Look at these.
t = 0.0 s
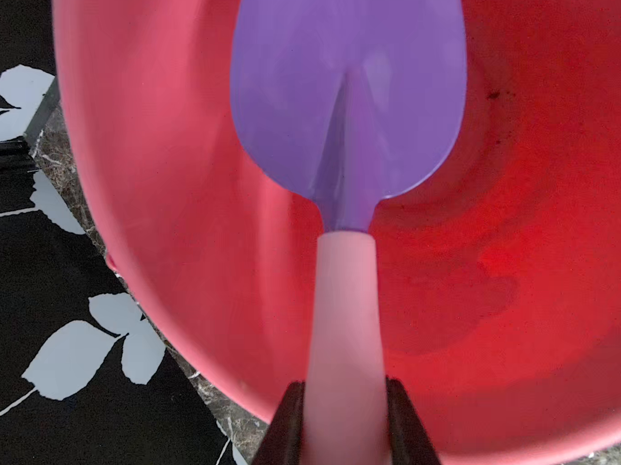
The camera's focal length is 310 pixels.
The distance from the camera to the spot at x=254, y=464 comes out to 2.7 inches.
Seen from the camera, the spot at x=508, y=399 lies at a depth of 3.9 inches.
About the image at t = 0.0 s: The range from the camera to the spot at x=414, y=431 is 2.8 inches.
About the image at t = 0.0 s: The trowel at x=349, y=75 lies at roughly 3.7 inches from the camera.
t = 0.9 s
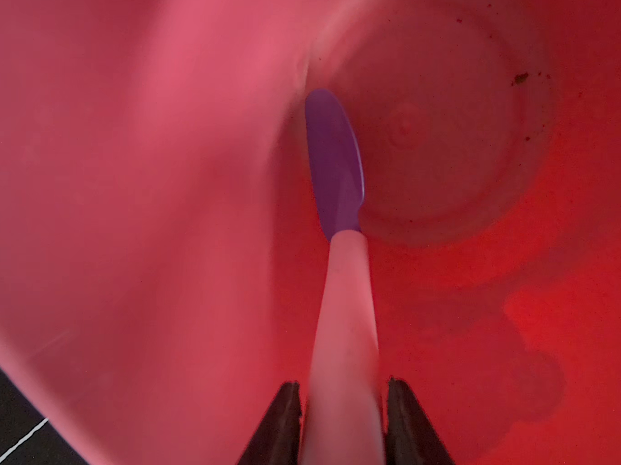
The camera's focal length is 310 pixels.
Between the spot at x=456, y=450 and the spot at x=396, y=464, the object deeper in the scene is the spot at x=456, y=450.
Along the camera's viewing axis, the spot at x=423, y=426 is 2.9 inches out.
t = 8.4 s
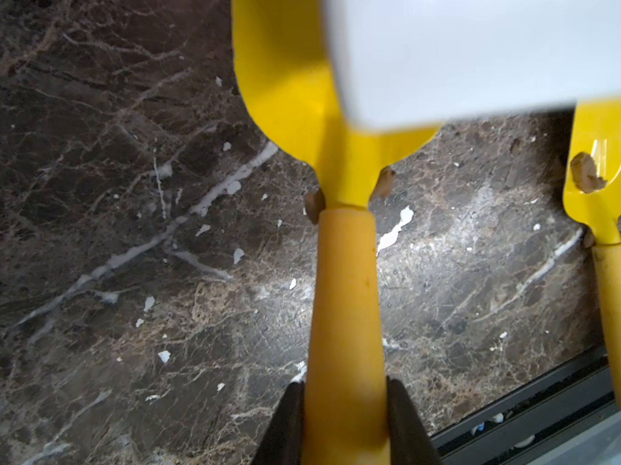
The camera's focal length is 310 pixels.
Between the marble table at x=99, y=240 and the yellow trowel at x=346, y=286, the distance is 5.9 inches.
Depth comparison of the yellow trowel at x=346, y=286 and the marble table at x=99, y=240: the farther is the marble table.
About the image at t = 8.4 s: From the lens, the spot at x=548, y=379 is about 8.2 inches away.
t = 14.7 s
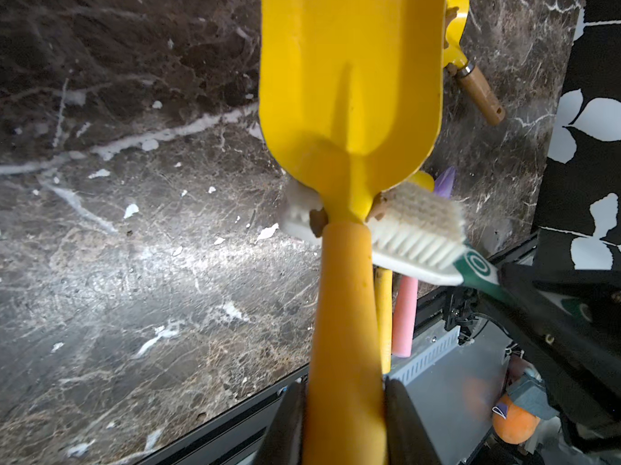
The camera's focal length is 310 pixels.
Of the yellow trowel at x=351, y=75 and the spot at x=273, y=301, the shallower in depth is the yellow trowel at x=351, y=75.
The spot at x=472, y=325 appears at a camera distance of 21.3 inches.
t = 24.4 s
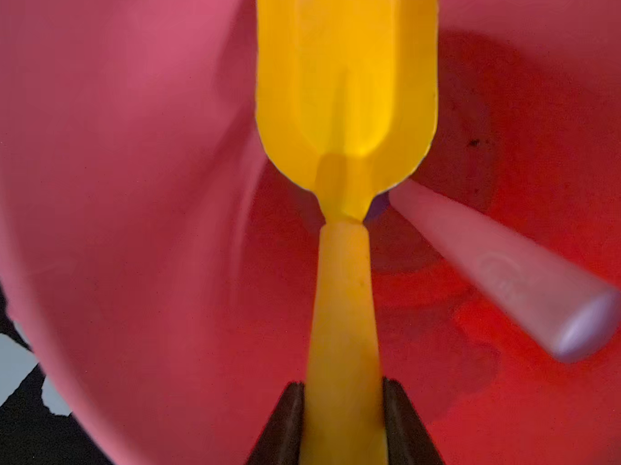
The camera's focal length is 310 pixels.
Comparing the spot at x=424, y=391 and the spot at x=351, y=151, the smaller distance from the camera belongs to the spot at x=351, y=151.
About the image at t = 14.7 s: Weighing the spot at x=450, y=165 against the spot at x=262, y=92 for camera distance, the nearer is the spot at x=262, y=92.
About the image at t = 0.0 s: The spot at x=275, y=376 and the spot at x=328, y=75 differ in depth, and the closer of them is the spot at x=328, y=75.
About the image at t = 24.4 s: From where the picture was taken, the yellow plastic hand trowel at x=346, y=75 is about 4.6 inches away.
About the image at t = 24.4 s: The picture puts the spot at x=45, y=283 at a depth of 3.9 inches.
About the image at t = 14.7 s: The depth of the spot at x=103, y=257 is 7.1 inches.
